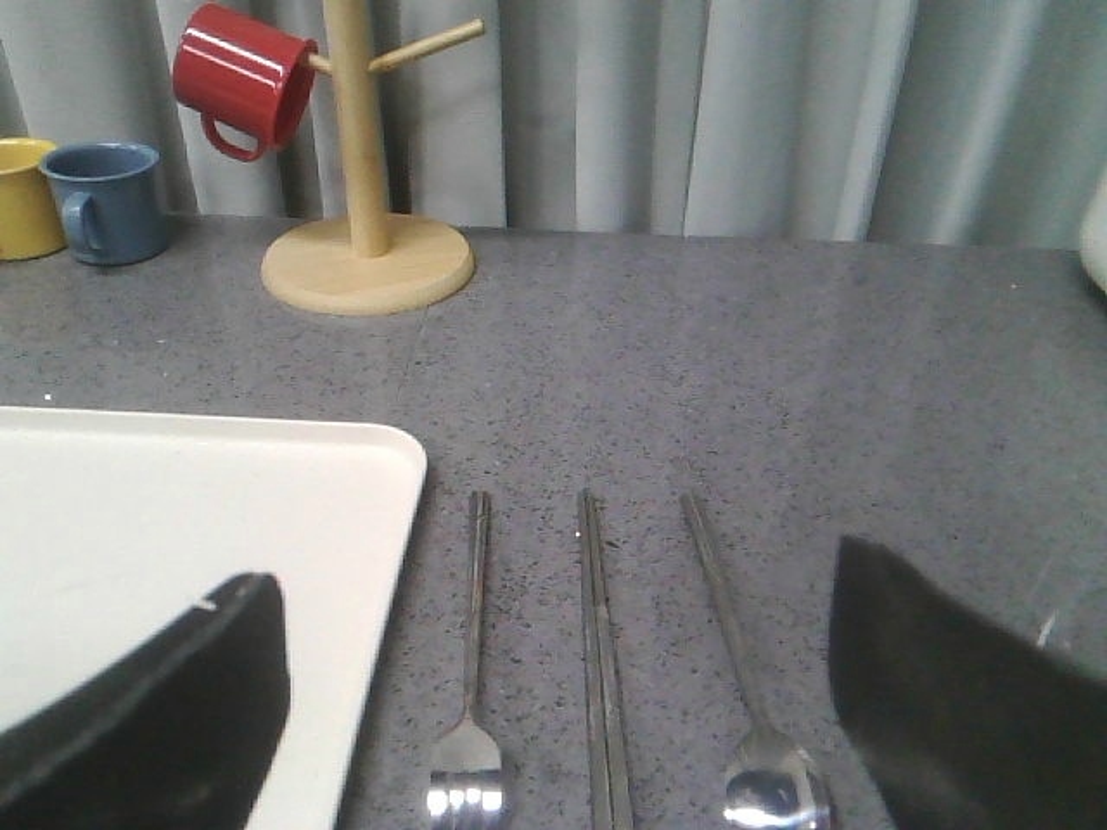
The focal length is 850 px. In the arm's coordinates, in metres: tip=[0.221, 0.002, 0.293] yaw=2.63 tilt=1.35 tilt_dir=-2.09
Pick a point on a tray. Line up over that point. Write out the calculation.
Tray: pixel (132, 510)
Going straight down, the gripper lands: below the picture
Gap right in the picture: about -0.198 m
Gap up in the picture: about 0.222 m
Picture right, in the arm's axes = (cos(yaw), sin(yaw)) = (cos(2.63), sin(2.63)) = (-0.872, 0.490)
Picture up, in the arm's axes = (-sin(yaw), cos(yaw)) = (-0.490, -0.872)
Move = gap right * picture right + gap up * picture up = -0.198 * (-0.872, 0.490) + 0.222 * (-0.490, -0.872) = (0.064, -0.291) m
New position = tip + move = (0.221, 0.002) + (0.064, -0.291) = (0.285, -0.289) m
Distance to move = sqrt(0.064^2 + (-0.291)^2) = 0.298 m
Lined up before the move (within 0.02 m)? 0.298 >= 0.02, so no
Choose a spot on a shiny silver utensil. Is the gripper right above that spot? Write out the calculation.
Shiny silver utensil: pixel (774, 782)
Going straight down, the gripper lands: below the picture
Gap right in the picture: about 0.072 m
Gap up in the picture: about 0.095 m
Picture right, in the arm's axes = (cos(yaw), sin(yaw)) = (cos(2.63), sin(2.63)) = (-0.872, 0.490)
Picture up, in the arm's axes = (-sin(yaw), cos(yaw)) = (-0.490, -0.872)
Move = gap right * picture right + gap up * picture up = 0.072 * (-0.872, 0.490) + 0.095 * (-0.490, -0.872) = (-0.109, -0.048) m
New position = tip + move = (0.221, 0.002) + (-0.109, -0.048) = (0.112, -0.046) m
Distance to move = sqrt((-0.109)^2 + (-0.048)^2) = 0.119 m
Lined up (within 0.02 m)? 0.119 >= 0.02, so no
